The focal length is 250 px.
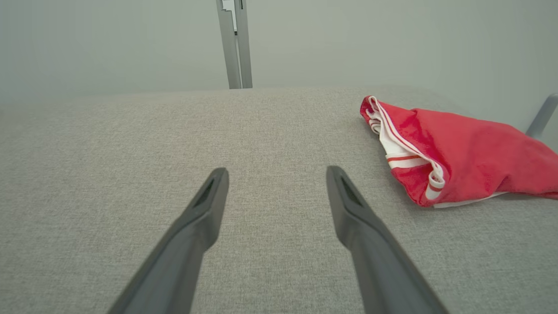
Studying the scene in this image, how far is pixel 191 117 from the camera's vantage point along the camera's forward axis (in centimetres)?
35.4

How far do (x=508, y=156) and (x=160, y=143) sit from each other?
38.0cm

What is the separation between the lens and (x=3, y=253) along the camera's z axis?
18.9 cm

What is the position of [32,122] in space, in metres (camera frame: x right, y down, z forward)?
(-0.394, -0.056, 0.364)

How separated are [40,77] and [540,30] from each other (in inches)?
58.31

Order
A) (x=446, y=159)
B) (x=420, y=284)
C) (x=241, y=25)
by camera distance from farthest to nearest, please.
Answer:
(x=241, y=25), (x=446, y=159), (x=420, y=284)

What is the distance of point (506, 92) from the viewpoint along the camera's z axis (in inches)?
29.84

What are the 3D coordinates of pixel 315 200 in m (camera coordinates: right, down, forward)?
(0.033, 0.040, 0.232)

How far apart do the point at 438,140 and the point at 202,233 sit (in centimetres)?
25.5

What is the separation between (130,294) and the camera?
0.179 ft

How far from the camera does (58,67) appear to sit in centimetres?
71.6

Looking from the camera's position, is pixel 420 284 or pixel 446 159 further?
pixel 446 159

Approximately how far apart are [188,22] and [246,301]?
2.330 ft

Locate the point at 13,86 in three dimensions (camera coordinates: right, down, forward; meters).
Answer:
(-0.887, -0.237, 0.747)

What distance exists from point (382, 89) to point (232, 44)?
0.447 metres

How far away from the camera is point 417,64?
2.389 feet

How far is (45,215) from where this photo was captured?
0.711 ft

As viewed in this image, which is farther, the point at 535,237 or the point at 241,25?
the point at 241,25

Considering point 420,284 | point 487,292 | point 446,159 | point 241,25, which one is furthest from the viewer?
point 241,25

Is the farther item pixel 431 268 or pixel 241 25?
pixel 241 25

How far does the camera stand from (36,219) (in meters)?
0.213

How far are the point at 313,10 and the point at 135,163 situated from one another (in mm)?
605

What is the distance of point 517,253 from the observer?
198mm
